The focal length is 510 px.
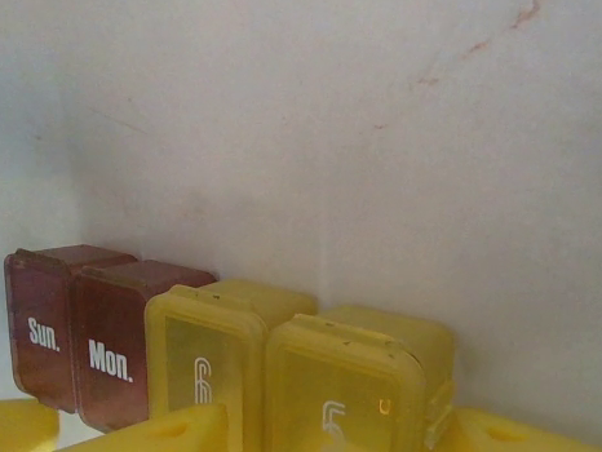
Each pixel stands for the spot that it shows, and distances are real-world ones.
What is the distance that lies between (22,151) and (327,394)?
138mm

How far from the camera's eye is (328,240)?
0.345 feet

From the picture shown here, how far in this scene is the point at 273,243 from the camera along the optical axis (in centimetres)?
11.3

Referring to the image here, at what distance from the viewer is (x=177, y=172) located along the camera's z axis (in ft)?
0.42

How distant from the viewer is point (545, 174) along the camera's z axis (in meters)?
0.08

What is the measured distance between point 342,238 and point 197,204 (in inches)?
1.64

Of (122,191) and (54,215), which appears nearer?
(122,191)

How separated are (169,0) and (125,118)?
0.03 m

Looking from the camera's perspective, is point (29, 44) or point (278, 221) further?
point (29, 44)

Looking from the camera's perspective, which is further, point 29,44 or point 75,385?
point 29,44

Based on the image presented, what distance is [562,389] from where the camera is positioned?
8.1 centimetres

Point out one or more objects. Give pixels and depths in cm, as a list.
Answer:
- containers [178, 351]: 9.6 cm

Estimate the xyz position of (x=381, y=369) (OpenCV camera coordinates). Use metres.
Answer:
(0.012, 0.022, 0.075)

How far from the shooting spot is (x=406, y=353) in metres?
0.08

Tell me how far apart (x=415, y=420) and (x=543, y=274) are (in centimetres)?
3.2

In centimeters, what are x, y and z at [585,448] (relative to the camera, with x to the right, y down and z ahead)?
(4.1, 3.2, 7.0)

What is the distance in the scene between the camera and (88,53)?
0.471ft

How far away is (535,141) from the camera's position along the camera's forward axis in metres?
0.08
